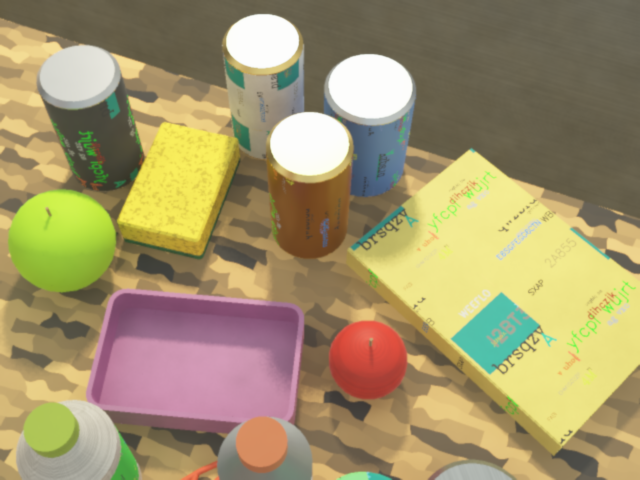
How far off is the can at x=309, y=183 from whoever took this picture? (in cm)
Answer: Roughly 61.3 cm from the viewpoint.
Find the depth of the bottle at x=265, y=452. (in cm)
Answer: I'd estimate 48.3 cm.
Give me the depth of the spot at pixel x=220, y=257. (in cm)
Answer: Its depth is about 71.4 cm.
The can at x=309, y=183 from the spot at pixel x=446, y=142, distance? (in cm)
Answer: roughly 73.6 cm
